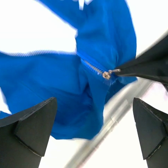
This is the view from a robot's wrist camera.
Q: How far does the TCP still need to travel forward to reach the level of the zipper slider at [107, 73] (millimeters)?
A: Along the gripper's pointing direction, the zipper slider at [107, 73] lies ahead of the fingertips by 53 millimetres.
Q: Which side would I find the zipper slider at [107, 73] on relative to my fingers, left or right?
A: To center on the zipper slider at [107, 73], the arm must translate right.
